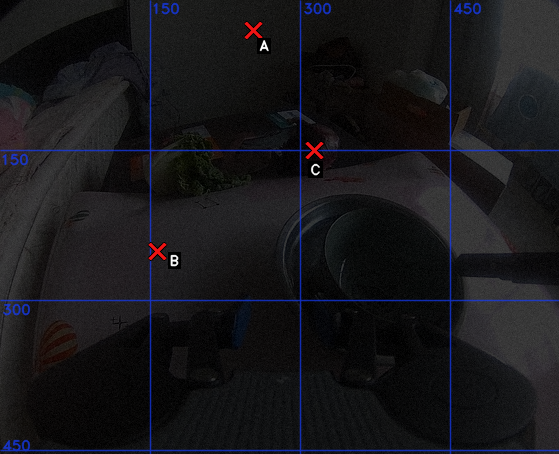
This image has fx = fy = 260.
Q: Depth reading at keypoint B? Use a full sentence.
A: Keypoint B lies at roughly 9.8 inches from the camera.
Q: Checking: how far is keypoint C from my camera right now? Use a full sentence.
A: In this image, the depth of keypoint C is roughly 15.5 inches.
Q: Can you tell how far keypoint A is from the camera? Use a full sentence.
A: Keypoint A has a depth from the camera of 45.9 inches.
